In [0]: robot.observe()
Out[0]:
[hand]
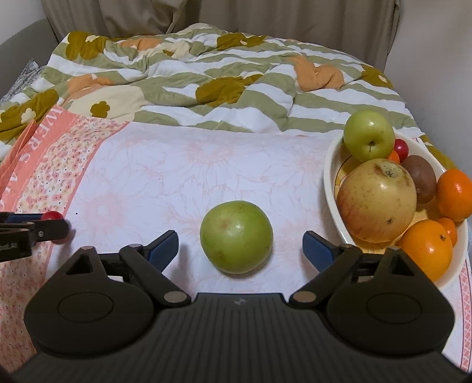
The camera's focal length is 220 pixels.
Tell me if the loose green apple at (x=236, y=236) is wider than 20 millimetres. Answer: yes
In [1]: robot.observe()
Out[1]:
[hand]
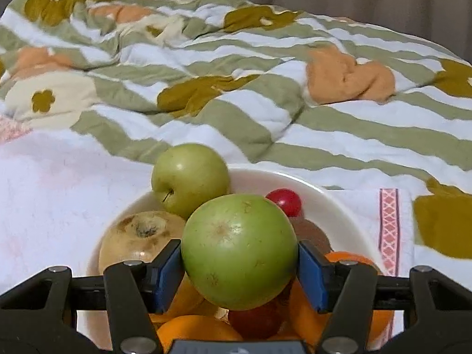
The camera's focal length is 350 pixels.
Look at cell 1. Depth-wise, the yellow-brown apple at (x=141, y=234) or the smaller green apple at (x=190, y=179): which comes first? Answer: yellow-brown apple
